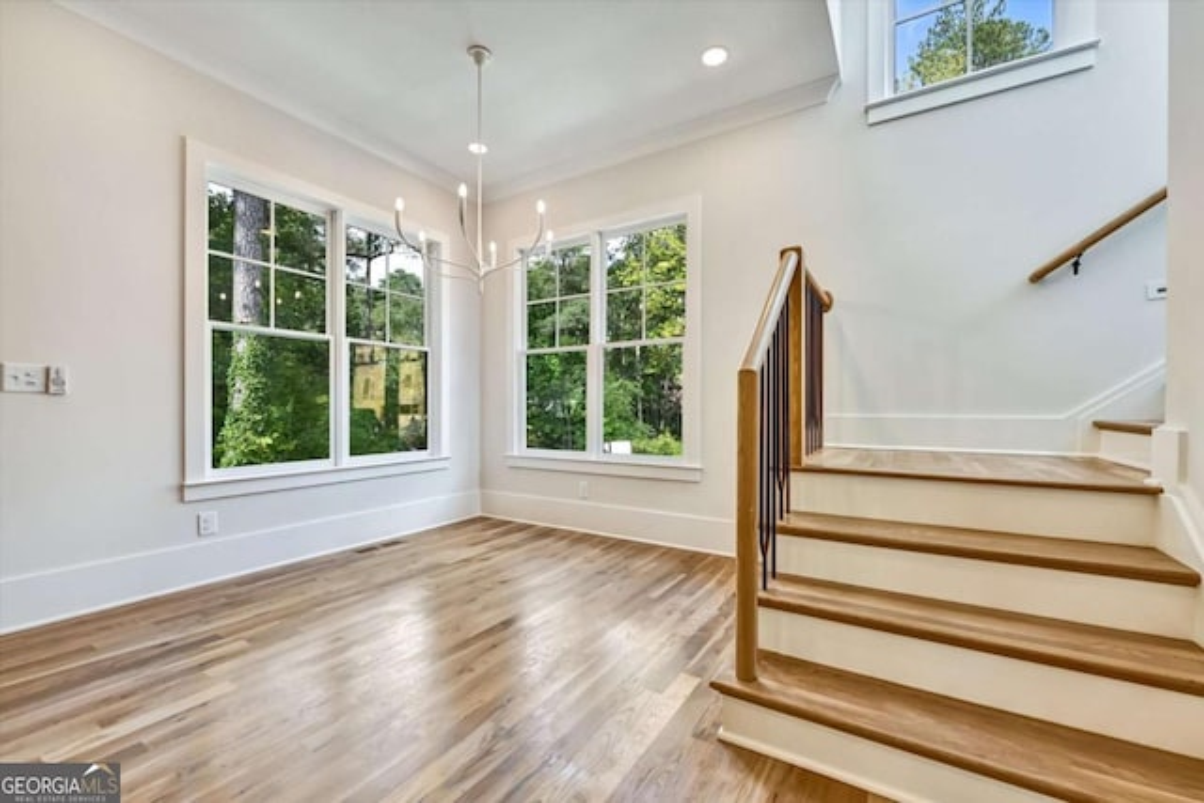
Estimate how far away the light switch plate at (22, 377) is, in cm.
234.2
